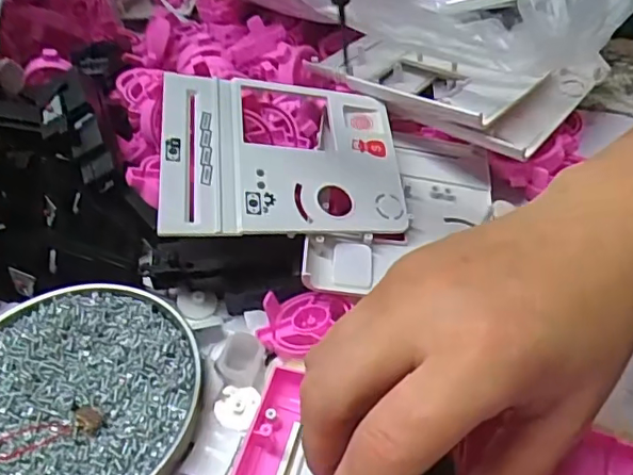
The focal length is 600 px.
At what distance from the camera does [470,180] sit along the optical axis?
399 millimetres

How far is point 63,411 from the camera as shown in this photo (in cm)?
30.7

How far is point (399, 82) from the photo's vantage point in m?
0.439

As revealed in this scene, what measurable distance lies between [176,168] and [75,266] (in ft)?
0.285

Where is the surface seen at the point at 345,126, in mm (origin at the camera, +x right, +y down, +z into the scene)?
(18, -70, 380)

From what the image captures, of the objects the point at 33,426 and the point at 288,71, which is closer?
the point at 33,426

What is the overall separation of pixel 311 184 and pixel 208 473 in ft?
0.529

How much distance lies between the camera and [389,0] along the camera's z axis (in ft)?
1.209

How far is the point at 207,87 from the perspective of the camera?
0.365m

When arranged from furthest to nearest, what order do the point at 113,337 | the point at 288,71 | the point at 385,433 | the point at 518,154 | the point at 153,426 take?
the point at 288,71 > the point at 518,154 > the point at 113,337 > the point at 153,426 > the point at 385,433

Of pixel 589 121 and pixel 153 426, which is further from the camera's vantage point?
pixel 589 121

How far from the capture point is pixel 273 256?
348 millimetres

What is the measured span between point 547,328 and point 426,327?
3.4cm

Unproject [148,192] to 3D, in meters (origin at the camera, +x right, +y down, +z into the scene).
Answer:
(-0.097, -0.026, 0.348)

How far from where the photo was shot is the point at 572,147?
1.346 feet

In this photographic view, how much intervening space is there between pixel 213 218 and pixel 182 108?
7.7 centimetres

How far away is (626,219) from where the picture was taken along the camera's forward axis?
0.207m

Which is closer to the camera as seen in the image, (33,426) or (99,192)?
(33,426)

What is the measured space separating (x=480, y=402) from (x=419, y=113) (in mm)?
263

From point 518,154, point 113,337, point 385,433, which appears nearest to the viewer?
point 385,433

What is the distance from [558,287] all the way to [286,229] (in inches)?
6.64

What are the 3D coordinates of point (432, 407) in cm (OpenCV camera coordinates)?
(3.1, 4.6, 16.3)

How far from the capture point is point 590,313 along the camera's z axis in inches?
7.06
